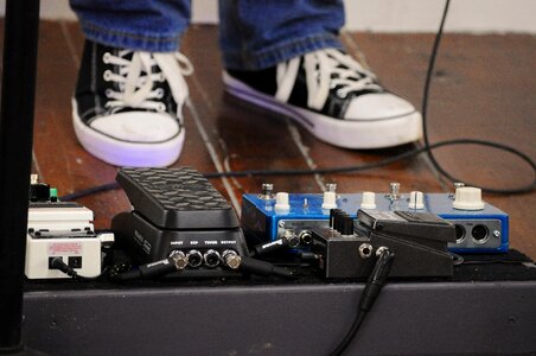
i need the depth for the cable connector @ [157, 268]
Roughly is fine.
1.5 m

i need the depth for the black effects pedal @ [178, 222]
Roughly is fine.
1.5 m

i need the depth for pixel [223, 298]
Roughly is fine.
1.5 m

